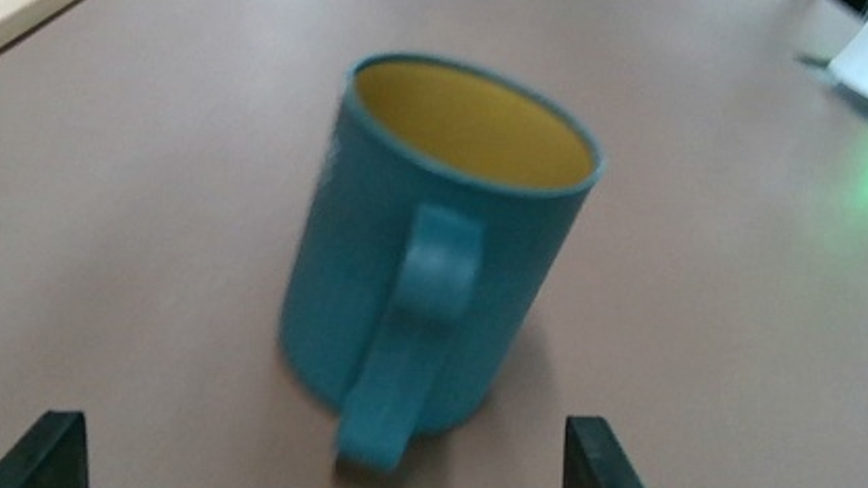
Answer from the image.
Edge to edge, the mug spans 71 millimetres.
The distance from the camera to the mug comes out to 203 millimetres.
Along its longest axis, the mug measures 119 millimetres.
